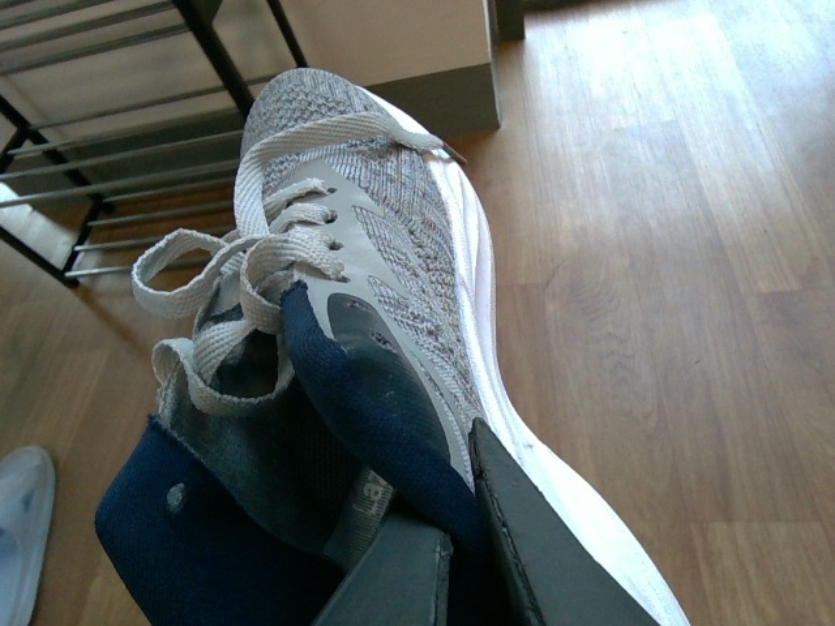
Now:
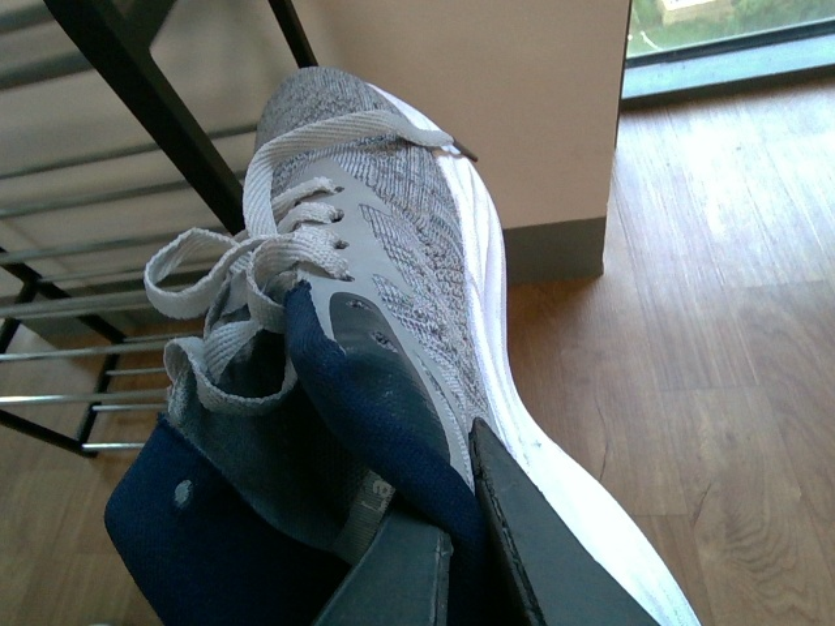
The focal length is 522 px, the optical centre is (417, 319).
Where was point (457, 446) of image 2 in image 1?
on the gripper
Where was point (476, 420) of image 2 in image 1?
on the gripper
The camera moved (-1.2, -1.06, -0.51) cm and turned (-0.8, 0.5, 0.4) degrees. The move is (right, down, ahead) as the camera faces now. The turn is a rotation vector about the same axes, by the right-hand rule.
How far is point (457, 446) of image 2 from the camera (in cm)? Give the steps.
Match in image 1: it moves with the camera, so can't triangulate
Depth by eye ≈ 8.1 cm
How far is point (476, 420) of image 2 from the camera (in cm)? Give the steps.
Match in image 1: it moves with the camera, so can't triangulate
Depth by eye ≈ 9.4 cm
